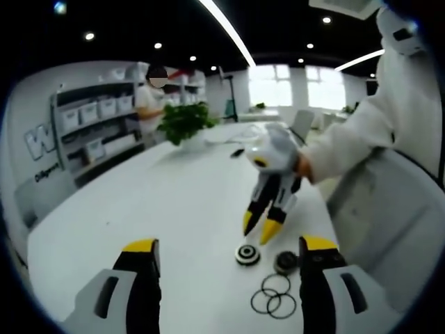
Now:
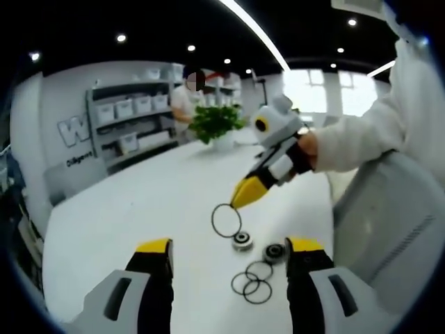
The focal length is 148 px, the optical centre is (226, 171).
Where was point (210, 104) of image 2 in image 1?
[175, 102]
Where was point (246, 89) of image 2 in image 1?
[211, 86]
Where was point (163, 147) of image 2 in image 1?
[130, 152]
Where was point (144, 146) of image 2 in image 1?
[110, 152]
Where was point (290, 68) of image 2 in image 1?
[256, 64]
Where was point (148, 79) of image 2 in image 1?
[113, 80]
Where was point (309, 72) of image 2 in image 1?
[274, 67]
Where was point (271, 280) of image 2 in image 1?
[291, 292]
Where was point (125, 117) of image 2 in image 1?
[90, 122]
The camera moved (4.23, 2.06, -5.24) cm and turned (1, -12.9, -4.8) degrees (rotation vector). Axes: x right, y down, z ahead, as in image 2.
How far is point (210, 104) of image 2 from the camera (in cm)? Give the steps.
Same point in image 1: (175, 102)
Lens distortion: too large to triangulate
Depth by eye ≈ 333.0 cm
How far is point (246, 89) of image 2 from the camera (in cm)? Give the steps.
Same point in image 1: (211, 86)
Lens distortion: too large to triangulate
Depth by eye ≈ 485.4 cm
